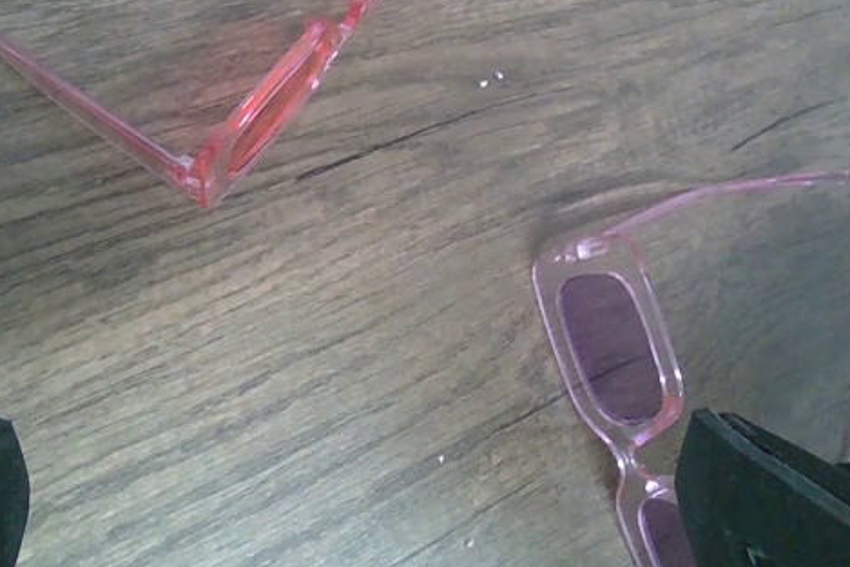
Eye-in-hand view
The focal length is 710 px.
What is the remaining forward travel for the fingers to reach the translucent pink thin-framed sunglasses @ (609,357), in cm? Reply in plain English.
The along-axis distance from the fingertips to the translucent pink thin-framed sunglasses @ (609,357) works out to 13.8 centimeters.
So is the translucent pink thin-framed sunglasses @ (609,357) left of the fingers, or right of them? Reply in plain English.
Horizontally, the translucent pink thin-framed sunglasses @ (609,357) is offset from the gripper to the right.
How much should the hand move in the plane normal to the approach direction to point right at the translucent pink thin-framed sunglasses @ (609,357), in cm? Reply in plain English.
To center the translucent pink thin-framed sunglasses @ (609,357) on the tool axis, the gripper moves 9.4 centimeters to the right and 8.9 centimeters down.
